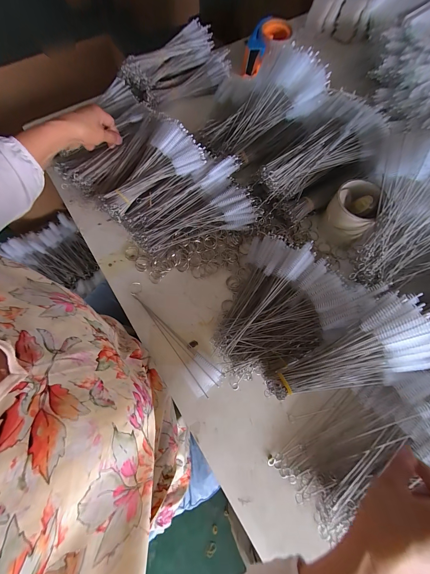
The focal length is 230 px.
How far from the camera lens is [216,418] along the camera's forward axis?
0.340 meters

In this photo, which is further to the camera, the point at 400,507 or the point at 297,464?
the point at 297,464

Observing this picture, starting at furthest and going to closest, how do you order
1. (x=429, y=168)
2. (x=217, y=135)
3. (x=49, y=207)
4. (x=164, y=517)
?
(x=49, y=207), (x=217, y=135), (x=164, y=517), (x=429, y=168)

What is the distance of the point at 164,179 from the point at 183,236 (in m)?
0.112

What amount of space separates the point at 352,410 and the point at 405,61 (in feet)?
2.200

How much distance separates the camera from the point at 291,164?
1.281 ft

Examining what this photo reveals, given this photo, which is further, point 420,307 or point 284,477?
point 284,477

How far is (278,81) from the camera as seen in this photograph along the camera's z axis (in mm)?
404

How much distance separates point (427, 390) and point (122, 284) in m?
0.473

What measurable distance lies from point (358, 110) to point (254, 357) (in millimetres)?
425

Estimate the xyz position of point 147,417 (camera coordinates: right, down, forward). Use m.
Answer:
(-0.064, 0.125, 0.222)

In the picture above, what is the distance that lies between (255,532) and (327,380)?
214 mm

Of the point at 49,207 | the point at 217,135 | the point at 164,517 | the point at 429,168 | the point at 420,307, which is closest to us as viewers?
the point at 420,307

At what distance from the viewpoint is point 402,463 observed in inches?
9.52

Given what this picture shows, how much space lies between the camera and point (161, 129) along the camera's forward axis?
1.404 ft

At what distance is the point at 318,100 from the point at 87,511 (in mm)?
590

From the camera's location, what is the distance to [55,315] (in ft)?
0.745

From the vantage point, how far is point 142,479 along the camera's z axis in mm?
189

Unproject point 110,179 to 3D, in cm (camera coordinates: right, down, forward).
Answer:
(-20.1, -20.7, 44.5)

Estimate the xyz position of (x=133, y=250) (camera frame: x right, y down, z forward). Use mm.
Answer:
(-150, -67, 424)

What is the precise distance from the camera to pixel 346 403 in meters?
0.336

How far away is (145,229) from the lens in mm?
422
